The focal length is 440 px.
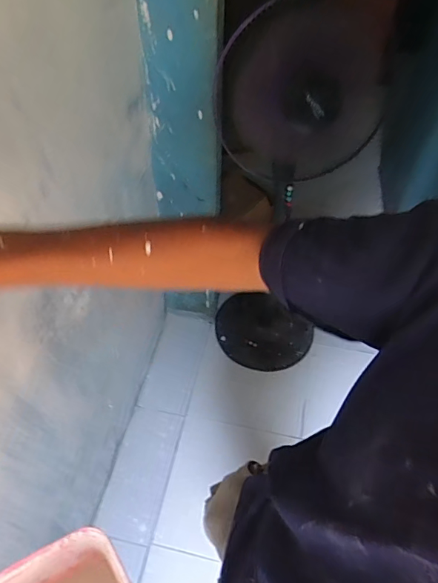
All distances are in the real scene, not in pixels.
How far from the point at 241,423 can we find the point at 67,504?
25.72 inches

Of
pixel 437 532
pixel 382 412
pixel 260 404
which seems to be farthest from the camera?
pixel 260 404

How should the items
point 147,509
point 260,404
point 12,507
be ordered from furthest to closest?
point 260,404
point 147,509
point 12,507

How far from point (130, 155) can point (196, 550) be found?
116.5 centimetres

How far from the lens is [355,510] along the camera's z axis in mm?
298

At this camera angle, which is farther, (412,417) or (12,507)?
(12,507)

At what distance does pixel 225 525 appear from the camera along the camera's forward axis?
68.6 centimetres

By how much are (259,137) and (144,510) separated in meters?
1.161

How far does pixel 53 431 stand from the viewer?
37.86 inches

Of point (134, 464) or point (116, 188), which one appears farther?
point (134, 464)

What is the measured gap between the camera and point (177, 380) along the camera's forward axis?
1631mm

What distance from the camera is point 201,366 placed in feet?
5.462

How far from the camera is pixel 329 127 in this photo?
1018 millimetres

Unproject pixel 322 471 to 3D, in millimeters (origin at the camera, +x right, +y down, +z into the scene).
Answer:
(94, 162, 406)

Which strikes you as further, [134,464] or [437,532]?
[134,464]

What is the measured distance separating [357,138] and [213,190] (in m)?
0.440

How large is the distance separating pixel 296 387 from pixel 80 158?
115.3cm

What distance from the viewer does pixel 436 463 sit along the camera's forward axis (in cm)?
23.9

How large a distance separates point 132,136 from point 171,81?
18.7 centimetres

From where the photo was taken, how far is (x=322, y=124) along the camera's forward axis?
100.9cm

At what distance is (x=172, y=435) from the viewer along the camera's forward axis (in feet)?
5.118

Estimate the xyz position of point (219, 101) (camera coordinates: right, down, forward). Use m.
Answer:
(0.001, -0.475, 1.077)

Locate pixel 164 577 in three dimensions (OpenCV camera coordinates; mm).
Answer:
(-159, 834, 1317)
